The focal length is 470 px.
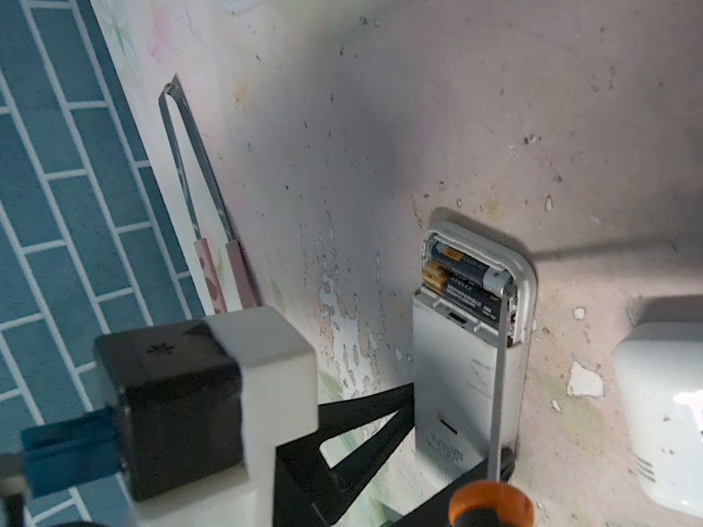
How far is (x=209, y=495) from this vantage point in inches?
5.13

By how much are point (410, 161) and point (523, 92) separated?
0.07 meters

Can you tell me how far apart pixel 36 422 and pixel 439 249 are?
0.55m

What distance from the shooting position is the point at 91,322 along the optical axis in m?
0.61

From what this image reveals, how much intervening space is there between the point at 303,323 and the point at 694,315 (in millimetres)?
279

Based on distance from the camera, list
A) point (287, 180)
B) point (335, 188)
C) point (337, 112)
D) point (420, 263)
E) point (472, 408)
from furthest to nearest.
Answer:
point (287, 180), point (335, 188), point (337, 112), point (420, 263), point (472, 408)

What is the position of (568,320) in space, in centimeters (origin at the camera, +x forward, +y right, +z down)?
(15.3, 7.5, 1.9)

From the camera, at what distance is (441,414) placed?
211mm

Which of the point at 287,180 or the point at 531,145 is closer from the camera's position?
the point at 531,145

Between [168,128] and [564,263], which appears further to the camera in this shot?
[168,128]

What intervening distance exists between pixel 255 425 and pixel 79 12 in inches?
24.32

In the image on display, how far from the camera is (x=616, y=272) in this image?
5.20 inches

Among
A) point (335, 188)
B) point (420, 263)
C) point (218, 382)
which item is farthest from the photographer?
point (335, 188)

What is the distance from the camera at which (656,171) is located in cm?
11.5

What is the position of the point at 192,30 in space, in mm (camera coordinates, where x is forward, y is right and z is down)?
(367, -97, -141)

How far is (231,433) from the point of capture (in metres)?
0.13

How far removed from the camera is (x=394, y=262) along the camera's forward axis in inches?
9.34

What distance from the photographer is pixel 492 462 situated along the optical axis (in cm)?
18.6

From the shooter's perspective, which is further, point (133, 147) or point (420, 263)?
point (133, 147)

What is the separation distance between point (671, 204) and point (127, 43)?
0.51 meters

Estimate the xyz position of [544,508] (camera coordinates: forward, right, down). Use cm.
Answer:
(18.8, 8.4, 10.1)

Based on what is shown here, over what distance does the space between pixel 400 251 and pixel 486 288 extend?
65mm

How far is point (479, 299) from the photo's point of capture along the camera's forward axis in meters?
0.18
